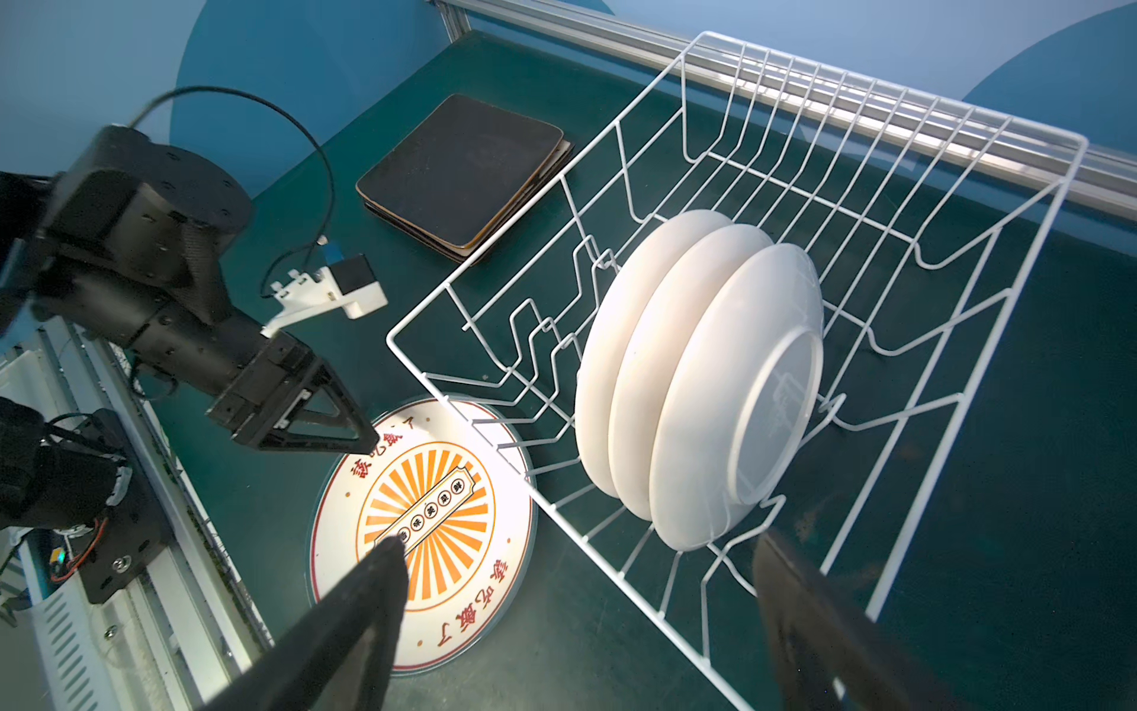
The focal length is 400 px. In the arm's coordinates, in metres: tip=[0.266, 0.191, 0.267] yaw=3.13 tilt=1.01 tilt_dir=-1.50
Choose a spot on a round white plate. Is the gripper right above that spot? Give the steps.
Round white plate: at (712, 260)
Where the gripper would land: (603, 564)
Offset right in the picture ≈ 0.070 m
Offset up in the picture ≈ 0.134 m
Picture right, in the arm's axes = (cos(yaw), sin(yaw)) = (cos(3.13), sin(3.13)) = (-1.000, 0.012)
Picture up, in the arm's axes = (-sin(yaw), cos(yaw)) = (-0.012, -1.000)
Move = offset right * picture right + offset up * picture up = 0.070 * (-1.000, 0.012) + 0.134 * (-0.012, -1.000) = (-0.072, -0.133) m
New position = tip + move = (0.266, 0.191) + (-0.072, -0.133) = (0.194, 0.058) m
Length of the move = sqrt((-0.072)^2 + (-0.133)^2) = 0.151 m
Lined up (within 0.02 m)? 0.151 >= 0.02, so no
